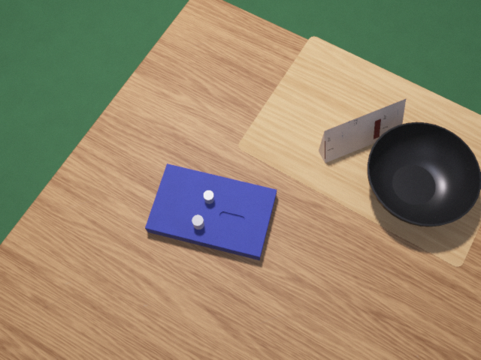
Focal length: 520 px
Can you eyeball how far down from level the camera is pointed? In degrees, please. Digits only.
68

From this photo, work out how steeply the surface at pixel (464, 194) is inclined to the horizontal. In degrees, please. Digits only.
56

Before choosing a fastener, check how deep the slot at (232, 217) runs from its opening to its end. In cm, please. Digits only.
0.3

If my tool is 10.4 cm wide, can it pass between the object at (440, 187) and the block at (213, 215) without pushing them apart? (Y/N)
Y

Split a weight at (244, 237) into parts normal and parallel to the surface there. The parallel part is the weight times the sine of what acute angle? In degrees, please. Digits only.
0

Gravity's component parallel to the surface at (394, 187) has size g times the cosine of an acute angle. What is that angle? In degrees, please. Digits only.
87

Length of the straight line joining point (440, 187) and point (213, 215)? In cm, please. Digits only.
40.5

